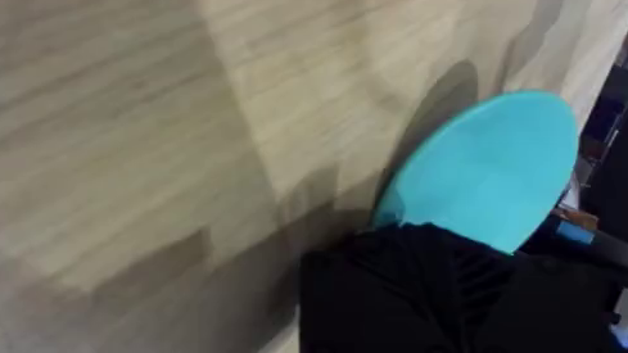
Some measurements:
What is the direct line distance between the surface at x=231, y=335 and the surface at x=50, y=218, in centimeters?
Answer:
8.0 cm.
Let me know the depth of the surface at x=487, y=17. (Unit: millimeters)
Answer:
215 mm.
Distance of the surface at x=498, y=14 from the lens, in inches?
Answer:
8.9 in.
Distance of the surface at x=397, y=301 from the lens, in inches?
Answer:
5.7 in.
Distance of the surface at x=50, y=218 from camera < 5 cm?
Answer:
No.
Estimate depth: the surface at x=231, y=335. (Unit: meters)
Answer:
0.140 m.
